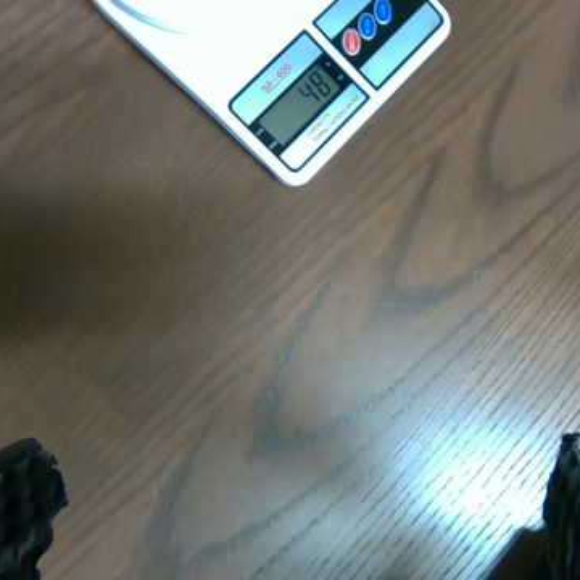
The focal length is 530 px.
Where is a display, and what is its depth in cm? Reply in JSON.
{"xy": [313, 91], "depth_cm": 30.8}
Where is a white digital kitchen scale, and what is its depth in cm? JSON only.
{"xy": [292, 65], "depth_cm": 30.6}
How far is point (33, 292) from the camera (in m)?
0.292
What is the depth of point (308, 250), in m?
0.315
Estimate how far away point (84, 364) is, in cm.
29.1
